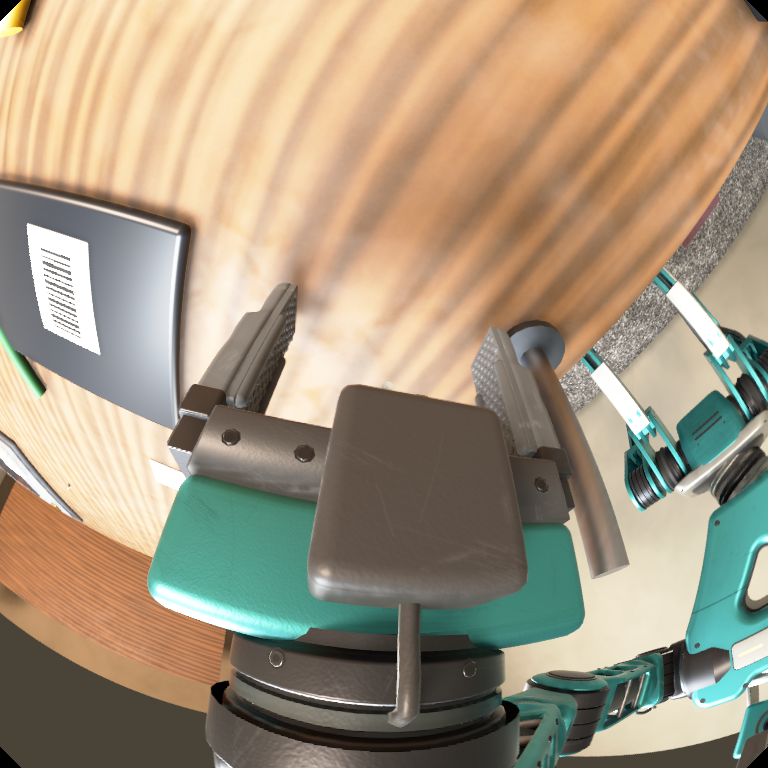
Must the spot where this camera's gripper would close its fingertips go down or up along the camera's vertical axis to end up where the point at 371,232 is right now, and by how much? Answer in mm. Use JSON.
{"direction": "up", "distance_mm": 40}

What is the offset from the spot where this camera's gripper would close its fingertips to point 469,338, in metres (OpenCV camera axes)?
(0.044, 0.003, 0.017)

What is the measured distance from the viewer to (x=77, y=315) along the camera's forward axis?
0.464 ft

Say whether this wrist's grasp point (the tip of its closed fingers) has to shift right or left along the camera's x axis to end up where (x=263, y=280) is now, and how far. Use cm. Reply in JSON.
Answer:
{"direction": "left", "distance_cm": 6.5}

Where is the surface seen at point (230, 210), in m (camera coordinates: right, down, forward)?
(-0.072, -0.081, 0.122)

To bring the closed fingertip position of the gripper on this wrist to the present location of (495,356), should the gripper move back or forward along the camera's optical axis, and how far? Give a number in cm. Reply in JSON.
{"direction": "back", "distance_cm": 1.8}

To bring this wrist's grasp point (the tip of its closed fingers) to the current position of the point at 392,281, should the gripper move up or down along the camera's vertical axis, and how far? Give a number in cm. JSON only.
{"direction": "up", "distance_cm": 2.2}

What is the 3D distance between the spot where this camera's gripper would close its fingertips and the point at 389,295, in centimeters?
1.6

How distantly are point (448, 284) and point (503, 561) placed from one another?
136 millimetres

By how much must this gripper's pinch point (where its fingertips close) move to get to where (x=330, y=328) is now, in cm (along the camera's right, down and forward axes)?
(-3.3, -0.2, 1.4)

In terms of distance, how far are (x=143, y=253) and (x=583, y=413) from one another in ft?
5.201

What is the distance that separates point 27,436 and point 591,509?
0.753 metres

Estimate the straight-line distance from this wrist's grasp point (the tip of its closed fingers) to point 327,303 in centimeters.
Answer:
3.5

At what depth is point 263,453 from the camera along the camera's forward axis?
0.216 feet

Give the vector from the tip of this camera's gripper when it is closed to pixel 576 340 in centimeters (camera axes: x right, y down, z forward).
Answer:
(11.4, 0.2, 1.3)

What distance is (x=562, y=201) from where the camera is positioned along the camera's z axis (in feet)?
0.376

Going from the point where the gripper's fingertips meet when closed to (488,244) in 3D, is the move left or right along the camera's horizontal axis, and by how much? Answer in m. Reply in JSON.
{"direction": "right", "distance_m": 0.046}

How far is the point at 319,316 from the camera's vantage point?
16.4cm

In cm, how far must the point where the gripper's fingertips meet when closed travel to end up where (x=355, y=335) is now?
2.6

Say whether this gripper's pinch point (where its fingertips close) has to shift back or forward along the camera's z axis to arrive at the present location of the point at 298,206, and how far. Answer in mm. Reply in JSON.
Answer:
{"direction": "back", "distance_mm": 32}
